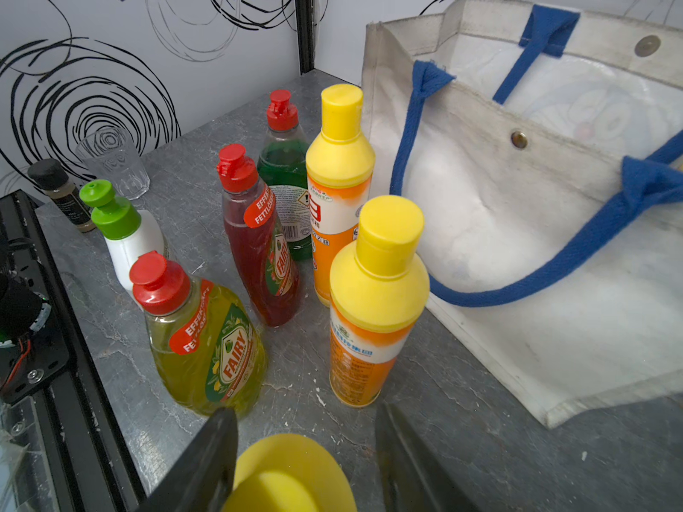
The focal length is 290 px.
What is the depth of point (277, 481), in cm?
7.6
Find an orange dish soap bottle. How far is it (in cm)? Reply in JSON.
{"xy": [380, 286], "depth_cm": 13.6}
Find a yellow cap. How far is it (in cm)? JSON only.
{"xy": [341, 97], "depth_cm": 18.7}
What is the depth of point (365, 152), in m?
0.21
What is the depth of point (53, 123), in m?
0.53
